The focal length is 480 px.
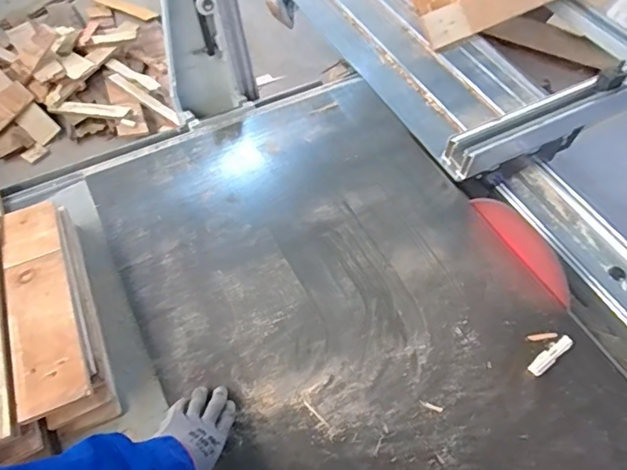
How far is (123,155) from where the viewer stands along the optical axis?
3.278 feet

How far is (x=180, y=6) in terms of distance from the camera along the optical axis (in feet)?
3.46

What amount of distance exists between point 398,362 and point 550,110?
2.041 ft

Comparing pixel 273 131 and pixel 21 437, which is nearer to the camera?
pixel 21 437

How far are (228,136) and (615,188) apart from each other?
1870 millimetres

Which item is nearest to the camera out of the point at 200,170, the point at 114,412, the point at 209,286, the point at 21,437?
the point at 21,437

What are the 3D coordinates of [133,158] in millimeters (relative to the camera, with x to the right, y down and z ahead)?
(-371, -157, 989)

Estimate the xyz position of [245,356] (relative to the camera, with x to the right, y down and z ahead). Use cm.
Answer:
(-10.8, 19.4, 76.8)

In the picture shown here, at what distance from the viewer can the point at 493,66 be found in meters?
1.18

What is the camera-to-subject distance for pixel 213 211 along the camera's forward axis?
0.91m

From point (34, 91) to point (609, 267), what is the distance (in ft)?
7.06

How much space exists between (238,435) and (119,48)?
2.05 m

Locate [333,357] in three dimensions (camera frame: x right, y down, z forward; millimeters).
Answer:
(31, 194, 769)

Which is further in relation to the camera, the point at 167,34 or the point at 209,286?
the point at 167,34

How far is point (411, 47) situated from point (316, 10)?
27.6 cm

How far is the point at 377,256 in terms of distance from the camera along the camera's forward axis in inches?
34.65

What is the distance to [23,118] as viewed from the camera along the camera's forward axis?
1.95 m

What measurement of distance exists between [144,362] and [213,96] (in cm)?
67.6

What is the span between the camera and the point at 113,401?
2.272ft

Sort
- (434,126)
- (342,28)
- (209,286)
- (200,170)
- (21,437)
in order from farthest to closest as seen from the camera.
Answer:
(342,28) > (434,126) > (200,170) > (209,286) > (21,437)

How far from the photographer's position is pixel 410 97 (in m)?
1.13

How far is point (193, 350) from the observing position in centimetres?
76.9
